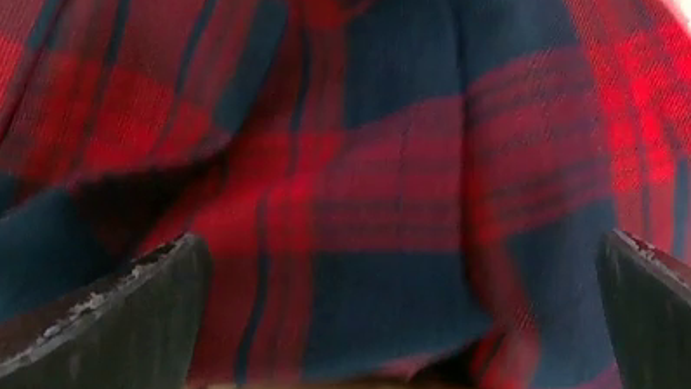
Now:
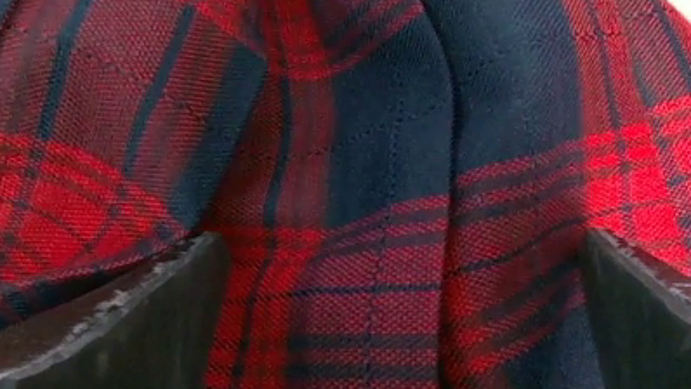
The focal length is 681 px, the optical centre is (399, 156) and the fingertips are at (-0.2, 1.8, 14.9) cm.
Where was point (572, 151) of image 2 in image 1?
[559, 70]
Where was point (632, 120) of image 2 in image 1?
[606, 46]
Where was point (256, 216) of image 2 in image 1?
[289, 126]
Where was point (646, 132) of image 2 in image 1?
[617, 57]
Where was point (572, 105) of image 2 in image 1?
[555, 32]
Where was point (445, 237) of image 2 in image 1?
[460, 136]
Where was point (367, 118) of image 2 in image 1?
[380, 41]
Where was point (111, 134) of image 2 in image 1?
[165, 62]
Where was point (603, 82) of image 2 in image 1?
[580, 15]
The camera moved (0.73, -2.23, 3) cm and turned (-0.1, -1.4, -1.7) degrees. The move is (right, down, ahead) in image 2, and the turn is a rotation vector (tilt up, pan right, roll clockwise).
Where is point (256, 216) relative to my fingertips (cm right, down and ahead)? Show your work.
Same point in image 1: (289, 126)
Lens distortion: small
Without the rotation = (289, 126) rotated by (0.1, 1.4, 1.7) degrees = (307, 122)
Disparity in y = 122 - 216 = -94 px
Pixels from centre = 122 - 156 = -34 px
Depth = (focal length · move down - pixels from centre · move ahead) / disparity = (681 · (-2.23) - (-34) · 3) / (-94) = (-1518.63 - (-102)) / (-94) = -1416.63 / (-94) = 15.1 cm
Right of the camera = (x - centre x) · depth / focal length = (256 - 399) · 15.1 / 681 = -3.2 cm
Down from the camera = (y - centre y) · depth / focal length = (216 - 156) · 15.1 / 681 = 1.3 cm
From the fingertips = (right, down, depth) - fingertips = (-3.2, 1.3, 15.1) - (-0.2, 1.8, 14.9) = (-3.0, -0.5, 0.2) cm
Would closing now pinch that exact spot? maybe
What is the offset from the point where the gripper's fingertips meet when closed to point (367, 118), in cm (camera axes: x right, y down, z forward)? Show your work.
Same point in image 1: (380, 41)
Lens distortion: small
Without the rotation = (380, 41) rotated by (0.1, 1.4, 1.7) degrees = (400, 40)
Disparity in y = 40 - 118 = -78 px
Pixels from centre = 40 - 156 = -116 px
Depth = (focal length · move down - pixels from centre · move ahead) / disparity = (681 · (-2.23) - (-116) · 3) / (-78) = (-1518.63 - (-348)) / (-78) = -1170.63 / (-78) = 15.0 cm
Right of the camera = (x - centre x) · depth / focal length = (367 - 399) · 15.0 / 681 = -0.7 cm
Down from the camera = (y - centre y) · depth / focal length = (118 - 156) · 15.0 / 681 = -0.8 cm
From the fingertips = (right, down, depth) - fingertips = (-0.7, -0.8, 15.0) - (-0.2, 1.8, 14.9) = (-0.5, -2.6, 0.1) cm
Would closing now pinch that exact spot? no
